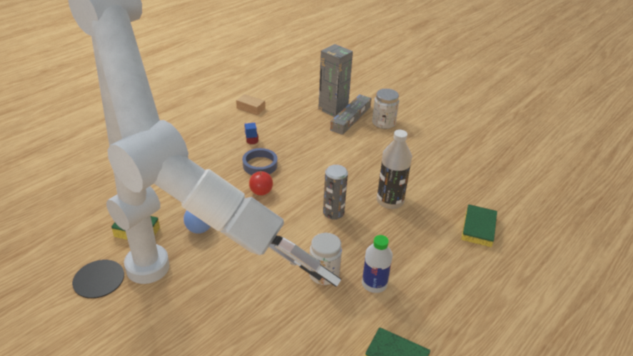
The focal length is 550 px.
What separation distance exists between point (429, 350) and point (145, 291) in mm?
584

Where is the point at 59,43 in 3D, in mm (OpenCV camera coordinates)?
(-938, -490, 2014)

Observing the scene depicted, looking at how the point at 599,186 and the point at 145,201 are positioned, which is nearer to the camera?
the point at 145,201

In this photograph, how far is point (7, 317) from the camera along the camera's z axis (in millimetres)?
1084

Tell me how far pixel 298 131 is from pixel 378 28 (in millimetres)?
808

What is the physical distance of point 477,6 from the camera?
2.437 m

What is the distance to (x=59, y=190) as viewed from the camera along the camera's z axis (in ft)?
4.541

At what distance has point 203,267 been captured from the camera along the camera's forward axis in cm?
120.3

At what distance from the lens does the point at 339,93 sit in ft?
5.391

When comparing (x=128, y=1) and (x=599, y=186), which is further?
(x=599, y=186)

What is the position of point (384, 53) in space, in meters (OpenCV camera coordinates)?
(0.253, -0.459, 2.043)

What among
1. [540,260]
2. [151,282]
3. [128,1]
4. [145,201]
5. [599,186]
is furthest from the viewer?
[599,186]

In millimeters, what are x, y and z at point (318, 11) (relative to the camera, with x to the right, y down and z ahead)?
(8, -702, 2331)

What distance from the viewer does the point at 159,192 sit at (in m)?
1.391

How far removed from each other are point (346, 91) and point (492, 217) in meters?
0.598

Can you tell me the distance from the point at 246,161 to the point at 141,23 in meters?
1.015

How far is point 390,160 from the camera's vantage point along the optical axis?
128.9cm

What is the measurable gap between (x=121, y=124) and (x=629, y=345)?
1.025 meters

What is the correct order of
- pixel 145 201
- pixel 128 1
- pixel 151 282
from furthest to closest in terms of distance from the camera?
pixel 151 282 → pixel 145 201 → pixel 128 1

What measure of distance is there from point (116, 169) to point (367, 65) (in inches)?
54.63

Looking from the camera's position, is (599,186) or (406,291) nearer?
(406,291)

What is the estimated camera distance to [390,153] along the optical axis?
1.289m

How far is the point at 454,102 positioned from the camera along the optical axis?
178.7 cm
